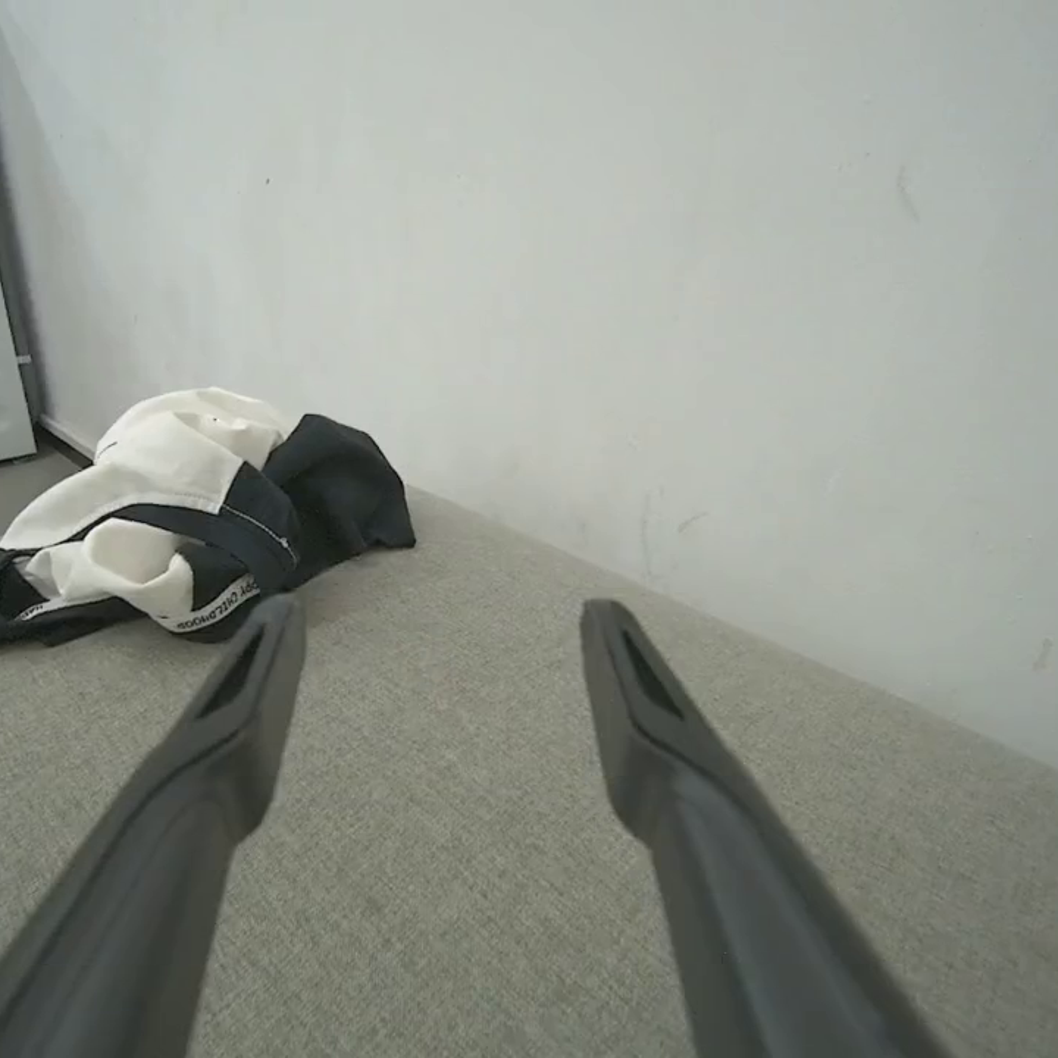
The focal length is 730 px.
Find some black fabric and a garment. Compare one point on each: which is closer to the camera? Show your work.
Black fabric: pixel (315, 479), depth ~ 40.9 cm
Garment: pixel (224, 504), depth ~ 34.4 cm
Depths: 34.4 < 40.9
Closer to the camera: garment
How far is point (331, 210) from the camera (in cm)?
72.0
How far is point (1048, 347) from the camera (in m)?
0.354
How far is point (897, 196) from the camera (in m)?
0.383
